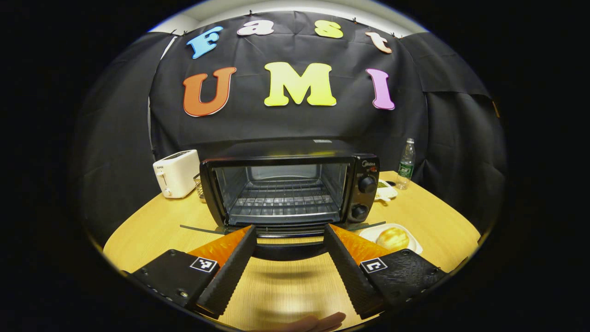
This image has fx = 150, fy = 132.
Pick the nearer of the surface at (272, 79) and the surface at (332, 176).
The surface at (332, 176)

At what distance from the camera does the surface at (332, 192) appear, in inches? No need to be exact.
Around 14 inches

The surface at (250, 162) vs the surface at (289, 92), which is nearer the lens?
The surface at (250, 162)

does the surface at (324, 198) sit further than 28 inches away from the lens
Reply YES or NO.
NO

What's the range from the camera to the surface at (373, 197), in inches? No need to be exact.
Around 10 inches

